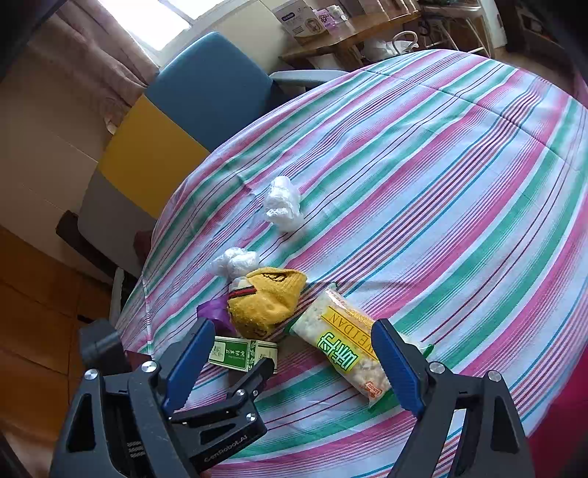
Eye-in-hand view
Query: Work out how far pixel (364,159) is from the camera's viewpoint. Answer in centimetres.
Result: 24.3 centimetres
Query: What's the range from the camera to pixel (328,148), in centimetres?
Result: 28.8 centimetres
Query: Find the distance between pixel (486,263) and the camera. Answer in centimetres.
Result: 12.7 centimetres
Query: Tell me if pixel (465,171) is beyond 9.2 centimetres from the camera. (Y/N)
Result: Y
